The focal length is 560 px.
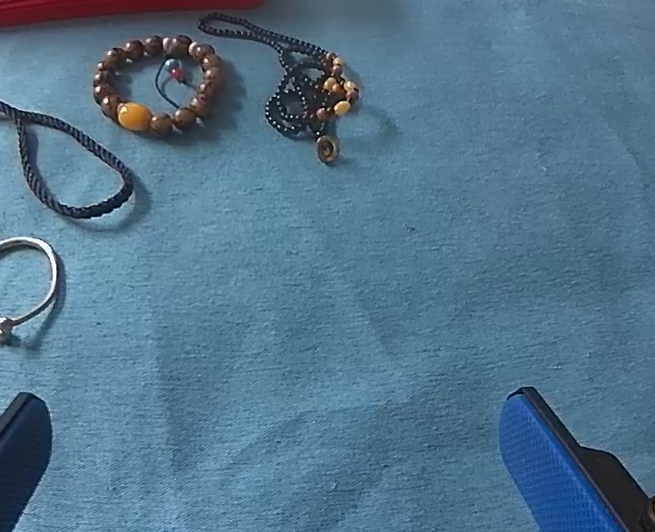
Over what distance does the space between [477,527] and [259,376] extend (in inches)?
3.54

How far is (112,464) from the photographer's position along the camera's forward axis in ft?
0.533

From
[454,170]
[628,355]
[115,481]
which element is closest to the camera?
[115,481]

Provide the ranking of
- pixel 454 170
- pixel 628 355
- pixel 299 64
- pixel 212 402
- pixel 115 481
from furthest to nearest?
pixel 299 64 → pixel 454 170 → pixel 628 355 → pixel 212 402 → pixel 115 481

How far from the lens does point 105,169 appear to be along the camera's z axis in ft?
0.767

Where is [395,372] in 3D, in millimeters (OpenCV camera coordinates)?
(24, 38, 194)

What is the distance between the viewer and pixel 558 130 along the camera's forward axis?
0.934ft

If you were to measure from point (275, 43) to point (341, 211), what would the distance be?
0.125 metres

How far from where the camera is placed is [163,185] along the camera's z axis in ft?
0.762

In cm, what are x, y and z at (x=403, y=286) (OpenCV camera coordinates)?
(2.9, 0.8, 21.5)

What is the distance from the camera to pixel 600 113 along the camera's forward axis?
11.83 inches

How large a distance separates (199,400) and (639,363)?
0.175 meters

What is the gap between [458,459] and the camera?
0.178 meters

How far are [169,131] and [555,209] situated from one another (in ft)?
0.612

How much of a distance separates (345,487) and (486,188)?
15.1 centimetres

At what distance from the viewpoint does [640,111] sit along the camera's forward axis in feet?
1.020

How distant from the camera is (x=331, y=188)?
240 millimetres

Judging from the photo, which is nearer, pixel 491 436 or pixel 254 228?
pixel 491 436

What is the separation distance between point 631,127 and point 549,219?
0.385ft

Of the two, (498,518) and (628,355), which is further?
(628,355)

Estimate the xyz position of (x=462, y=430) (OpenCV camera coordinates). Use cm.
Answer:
(4.7, 5.7, 18.4)

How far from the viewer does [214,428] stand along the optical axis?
17.5 cm

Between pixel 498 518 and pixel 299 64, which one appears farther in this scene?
pixel 299 64
